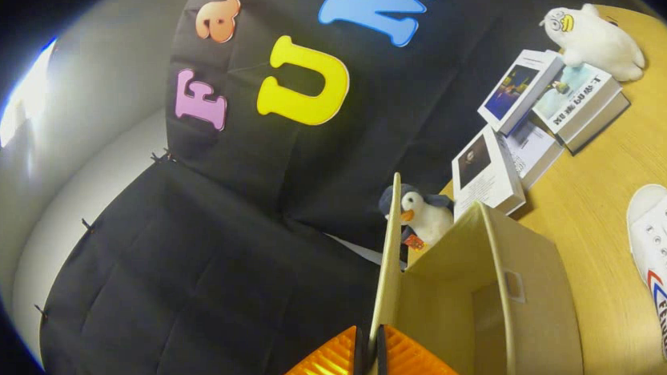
> please estimate depth for the spot at pixel column 146, row 260
Use cm. Round it. Just the number.
75
> Say whether the spot at pixel column 543, row 239 sits closer to the lens than the spot at pixel column 364, row 135 does. Answer yes or no.
yes
> i need the depth for the spot at pixel column 498, row 163
Use cm. Round it. Just the number.
44
> Is the spot at pixel column 239, row 199 or is the spot at pixel column 435, row 100 the farther one from the camera?
spot at pixel column 239, row 199
> At what distance from the camera does the spot at pixel column 360, row 237 appear in cm? Round it. Just the number.
116
